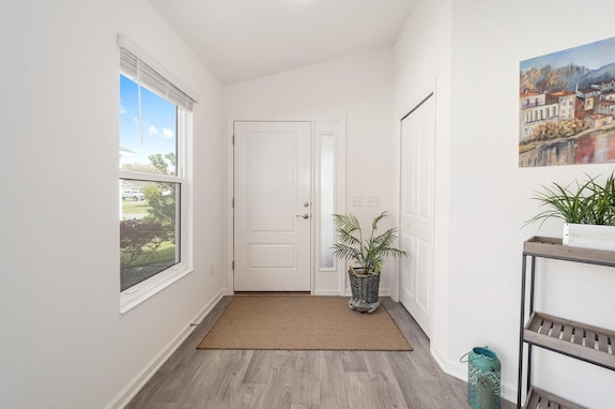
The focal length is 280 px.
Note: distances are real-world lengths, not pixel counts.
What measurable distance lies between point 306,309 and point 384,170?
68.6 inches

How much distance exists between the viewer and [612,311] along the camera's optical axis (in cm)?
128

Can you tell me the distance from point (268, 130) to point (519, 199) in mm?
2522

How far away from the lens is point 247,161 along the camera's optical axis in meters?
3.29

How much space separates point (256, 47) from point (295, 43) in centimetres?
38

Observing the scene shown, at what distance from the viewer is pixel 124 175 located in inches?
67.4

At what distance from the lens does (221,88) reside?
323cm

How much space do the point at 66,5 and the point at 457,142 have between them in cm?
213

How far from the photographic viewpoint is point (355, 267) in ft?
10.4

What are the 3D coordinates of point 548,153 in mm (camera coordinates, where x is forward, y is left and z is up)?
(1434, -1291, 273)

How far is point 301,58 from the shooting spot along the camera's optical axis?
9.73 ft

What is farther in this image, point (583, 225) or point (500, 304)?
point (500, 304)

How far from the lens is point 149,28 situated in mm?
1838

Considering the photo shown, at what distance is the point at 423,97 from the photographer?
225cm

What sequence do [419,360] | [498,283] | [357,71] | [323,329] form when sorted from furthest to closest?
[357,71] → [323,329] → [419,360] → [498,283]

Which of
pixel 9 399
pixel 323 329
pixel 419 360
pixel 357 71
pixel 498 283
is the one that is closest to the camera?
pixel 9 399

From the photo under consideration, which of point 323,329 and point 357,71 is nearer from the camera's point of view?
point 323,329

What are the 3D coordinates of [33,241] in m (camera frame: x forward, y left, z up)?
(1.14, 1.06, -0.14)

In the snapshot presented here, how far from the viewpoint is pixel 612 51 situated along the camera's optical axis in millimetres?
1243

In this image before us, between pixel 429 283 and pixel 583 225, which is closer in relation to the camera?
pixel 583 225

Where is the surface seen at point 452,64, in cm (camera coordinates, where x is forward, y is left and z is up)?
(175, -95, 91)

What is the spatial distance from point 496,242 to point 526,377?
2.47 feet

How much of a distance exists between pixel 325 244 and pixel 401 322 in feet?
3.79
